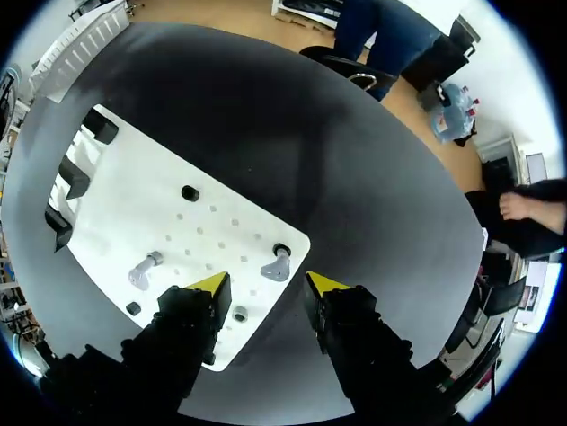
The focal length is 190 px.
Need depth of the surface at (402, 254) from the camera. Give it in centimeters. The depth is 17.0 centimeters.
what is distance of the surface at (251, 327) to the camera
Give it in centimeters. 13.6 centimeters, roughly.
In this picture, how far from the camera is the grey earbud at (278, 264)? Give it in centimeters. It's roughly 11.3 centimeters from the lens.
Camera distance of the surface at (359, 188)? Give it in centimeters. Around 16.5 centimeters.
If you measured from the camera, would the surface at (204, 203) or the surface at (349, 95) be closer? the surface at (204, 203)
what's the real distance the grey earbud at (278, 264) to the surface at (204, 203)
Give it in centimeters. ~7.3 centimeters
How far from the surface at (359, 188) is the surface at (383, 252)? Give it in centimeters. Best guess: 6.8 centimeters.
